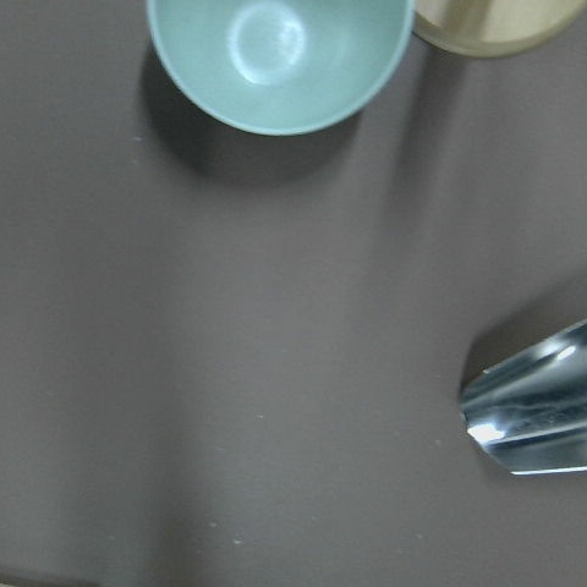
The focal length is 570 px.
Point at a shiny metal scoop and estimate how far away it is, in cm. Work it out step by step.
Pixel: (552, 410)
Endpoints: (546, 339), (556, 471)
Size in the image = √((556 − 546)² + (471 − 339)²) = 132 px
Physical size ≈ 8.4 cm
Depth = focal length × physical size ÷ size in the image = 570 × 8.4 ÷ 132 = 36.3 cm
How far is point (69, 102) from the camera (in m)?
0.343
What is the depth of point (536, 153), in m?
0.355
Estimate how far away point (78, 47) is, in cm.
34.1
